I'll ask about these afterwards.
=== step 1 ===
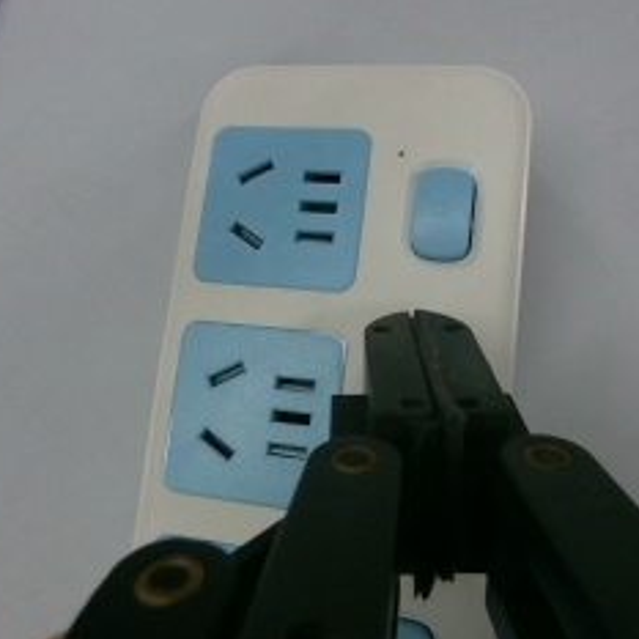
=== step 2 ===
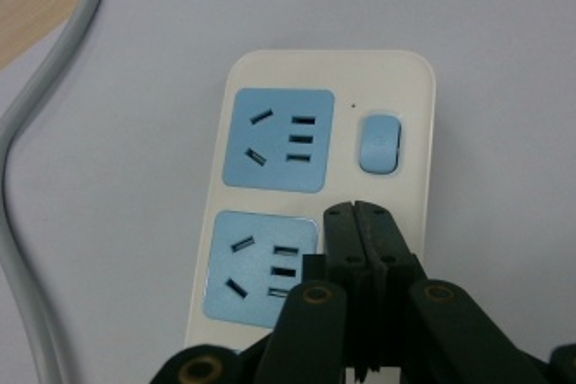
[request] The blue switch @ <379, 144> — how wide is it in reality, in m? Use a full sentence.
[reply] The blue switch @ <379, 144> is approximately 0.011 meters in width.
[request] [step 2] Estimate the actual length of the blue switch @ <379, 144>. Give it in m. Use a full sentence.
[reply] Along its longest axis, the blue switch @ <379, 144> measures 0.018 meters.
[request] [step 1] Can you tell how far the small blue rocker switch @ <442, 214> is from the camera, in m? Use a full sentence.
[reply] By my estimate, the small blue rocker switch @ <442, 214> is 0.113 meters from the camera.
